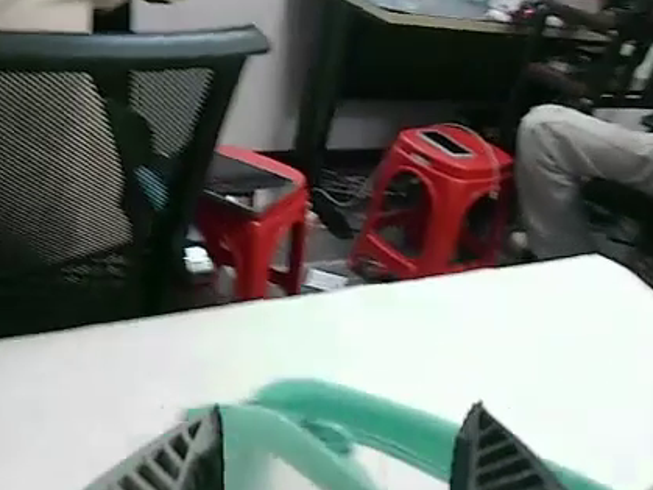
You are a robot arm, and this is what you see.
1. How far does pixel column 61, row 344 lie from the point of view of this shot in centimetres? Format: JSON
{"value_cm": 46.1}
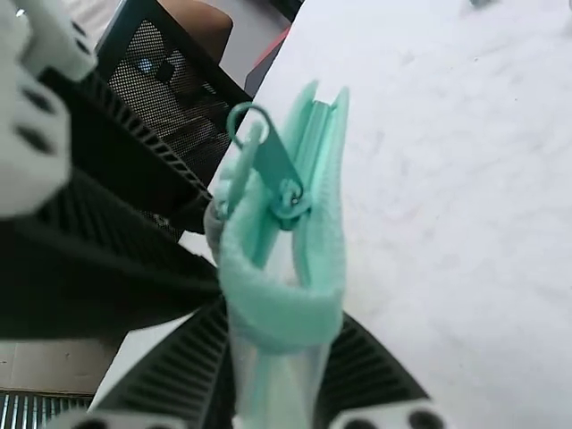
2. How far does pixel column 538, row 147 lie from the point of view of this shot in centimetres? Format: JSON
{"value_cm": 18.0}
